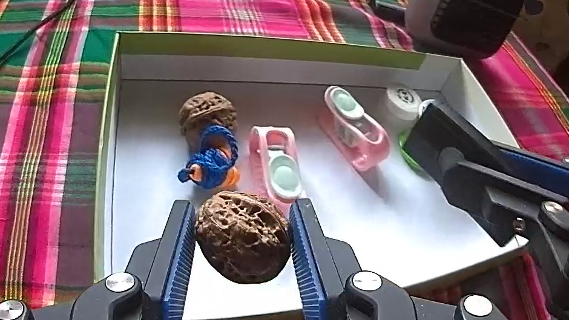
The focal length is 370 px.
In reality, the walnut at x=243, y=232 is 2.7 centimetres wide.
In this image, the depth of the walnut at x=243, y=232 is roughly 10.1 centimetres.
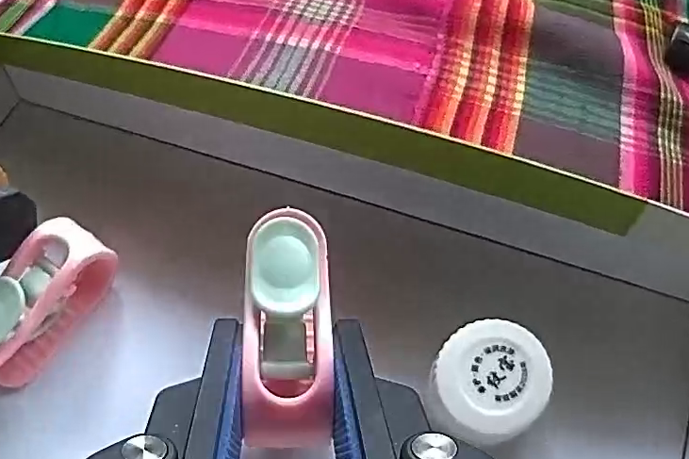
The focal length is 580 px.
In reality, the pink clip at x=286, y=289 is 1.7 centimetres wide.
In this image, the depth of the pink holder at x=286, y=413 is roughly 10.3 centimetres.
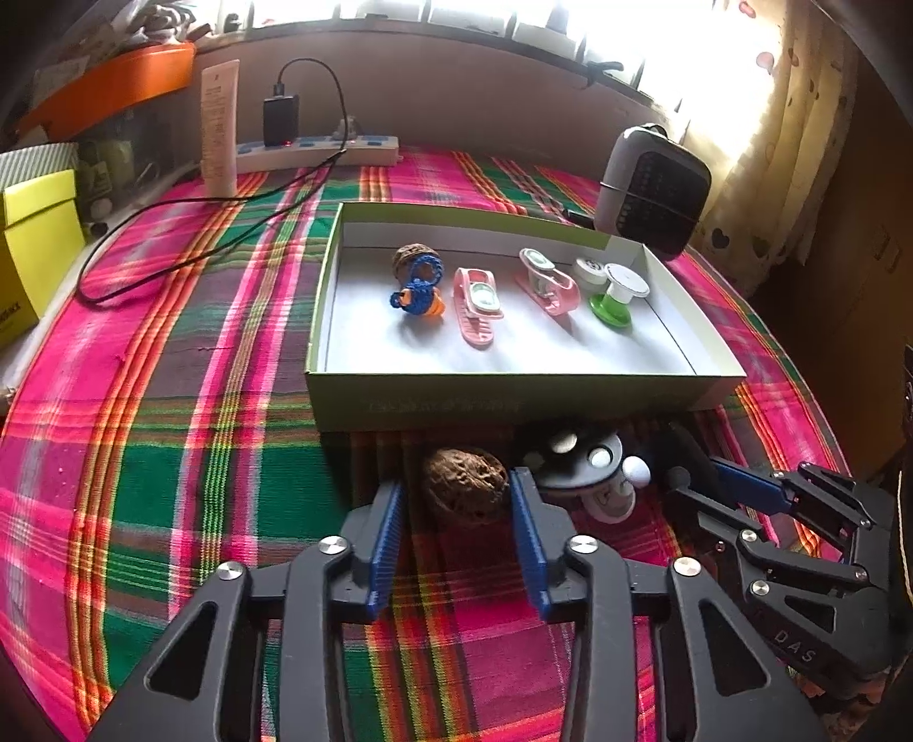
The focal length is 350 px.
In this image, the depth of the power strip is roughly 31.5 centimetres.
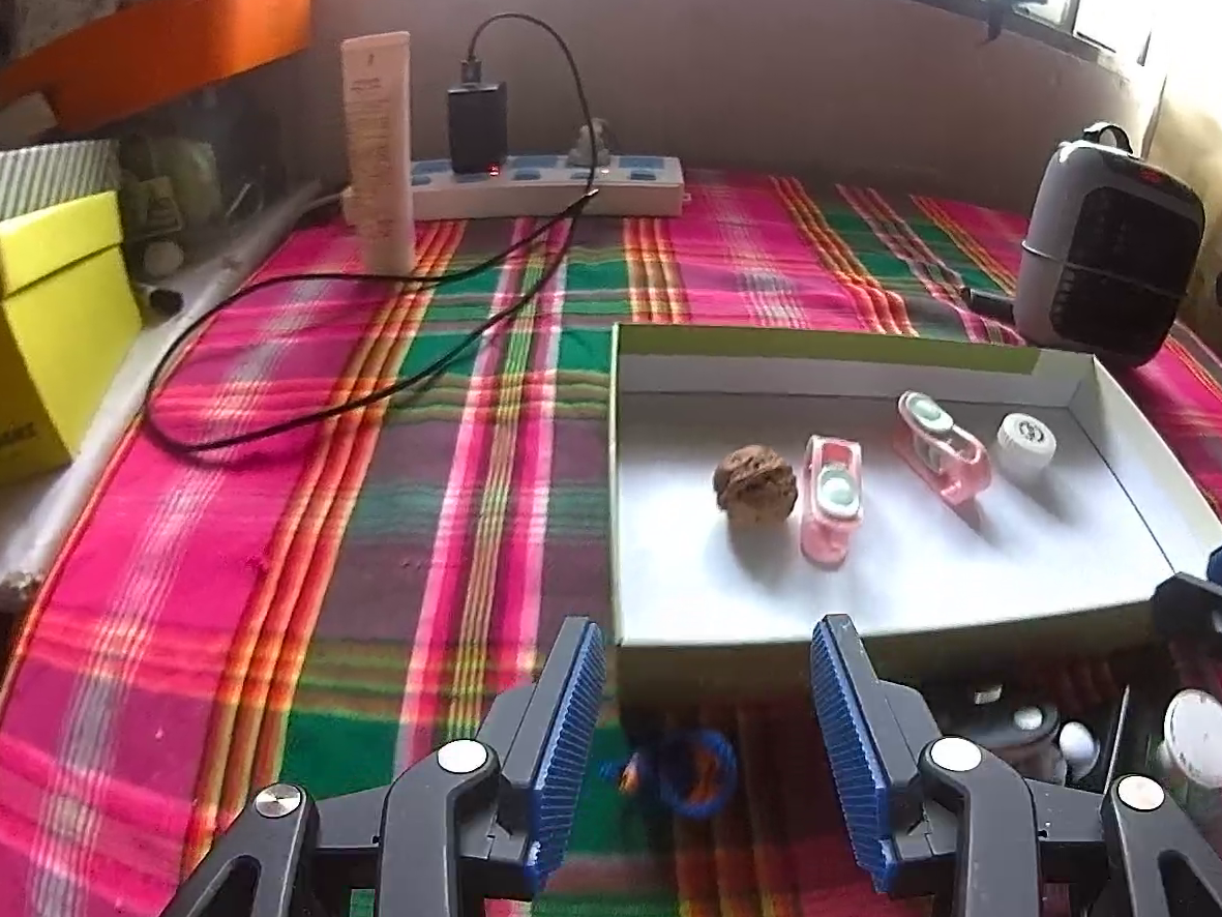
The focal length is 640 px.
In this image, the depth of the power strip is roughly 40.3 centimetres.
